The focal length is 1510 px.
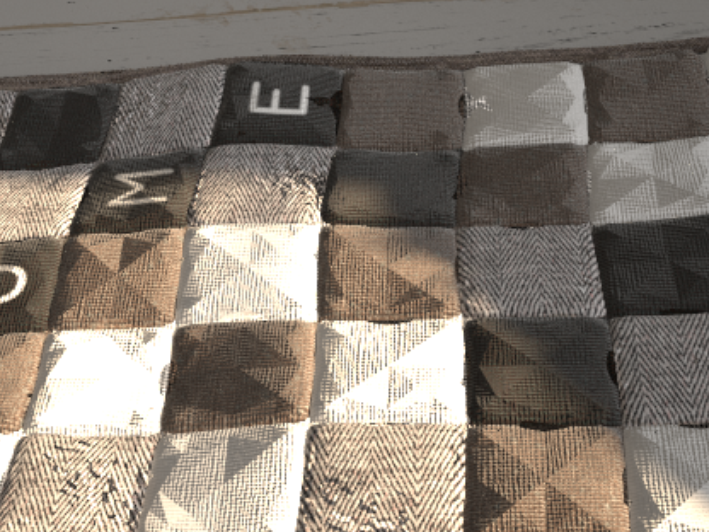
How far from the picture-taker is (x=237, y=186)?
4.13 ft

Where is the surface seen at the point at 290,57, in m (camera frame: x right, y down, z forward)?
(-0.06, -0.20, 1.41)

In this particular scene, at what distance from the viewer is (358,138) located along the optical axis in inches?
51.3

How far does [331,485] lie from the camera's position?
1035 mm

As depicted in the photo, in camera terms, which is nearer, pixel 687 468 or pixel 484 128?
pixel 687 468

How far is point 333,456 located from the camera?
3.45ft

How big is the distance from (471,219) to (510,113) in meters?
0.14

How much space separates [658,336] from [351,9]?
1.74ft

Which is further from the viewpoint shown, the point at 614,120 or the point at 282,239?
the point at 614,120

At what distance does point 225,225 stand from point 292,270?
0.08 metres

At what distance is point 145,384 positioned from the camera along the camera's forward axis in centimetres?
113

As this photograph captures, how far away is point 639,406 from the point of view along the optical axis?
1.06m

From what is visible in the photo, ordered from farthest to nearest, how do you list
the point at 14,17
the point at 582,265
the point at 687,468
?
the point at 14,17
the point at 582,265
the point at 687,468

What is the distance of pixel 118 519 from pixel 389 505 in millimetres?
183

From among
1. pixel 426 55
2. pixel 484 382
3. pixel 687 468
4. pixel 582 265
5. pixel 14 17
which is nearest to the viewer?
pixel 687 468

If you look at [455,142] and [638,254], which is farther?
[455,142]

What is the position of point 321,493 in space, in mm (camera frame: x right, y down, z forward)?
(-23, 150, 1032)

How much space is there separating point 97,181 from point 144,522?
361mm

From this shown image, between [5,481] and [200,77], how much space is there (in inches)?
18.2

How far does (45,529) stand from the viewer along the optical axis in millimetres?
1029

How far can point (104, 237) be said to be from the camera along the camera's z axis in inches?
48.6

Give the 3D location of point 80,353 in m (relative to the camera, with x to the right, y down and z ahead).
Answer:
(-0.21, 0.07, 1.15)

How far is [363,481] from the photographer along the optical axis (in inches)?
40.6
